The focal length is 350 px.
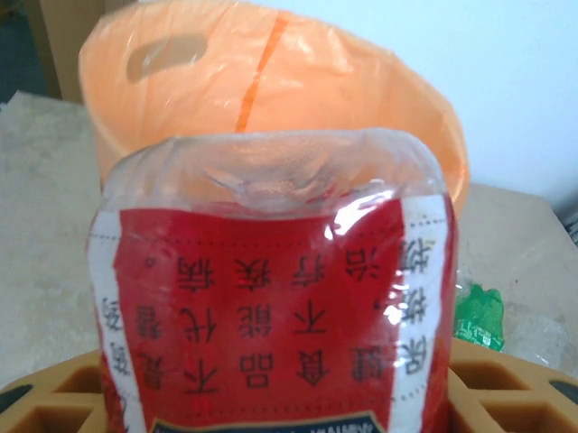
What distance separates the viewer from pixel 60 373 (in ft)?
0.221

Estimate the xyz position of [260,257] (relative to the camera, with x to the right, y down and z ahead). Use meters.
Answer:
(-0.004, 0.007, 0.056)

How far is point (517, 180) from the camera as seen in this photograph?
2.608ft

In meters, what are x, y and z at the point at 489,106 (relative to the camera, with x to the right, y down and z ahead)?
(0.380, -0.200, 0.648)

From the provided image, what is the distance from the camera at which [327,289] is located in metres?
0.055

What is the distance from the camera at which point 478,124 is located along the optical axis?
676 mm

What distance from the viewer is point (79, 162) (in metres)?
0.521

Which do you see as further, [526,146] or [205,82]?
[526,146]

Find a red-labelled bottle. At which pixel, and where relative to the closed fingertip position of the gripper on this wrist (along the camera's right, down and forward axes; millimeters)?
[271, 307], offset (-3, -20, -39)

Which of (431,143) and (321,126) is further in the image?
(321,126)

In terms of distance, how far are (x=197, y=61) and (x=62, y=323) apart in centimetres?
31.3

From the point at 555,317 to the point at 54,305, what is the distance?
2.476 ft

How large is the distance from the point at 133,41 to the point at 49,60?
127.5cm

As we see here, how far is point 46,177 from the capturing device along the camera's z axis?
1.607 feet

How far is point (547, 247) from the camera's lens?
711mm

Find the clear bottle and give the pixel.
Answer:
(271, 180)

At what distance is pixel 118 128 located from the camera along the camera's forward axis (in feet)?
0.893

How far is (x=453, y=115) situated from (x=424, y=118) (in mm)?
24

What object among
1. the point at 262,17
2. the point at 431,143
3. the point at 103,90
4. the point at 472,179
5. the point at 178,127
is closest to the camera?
the point at 103,90
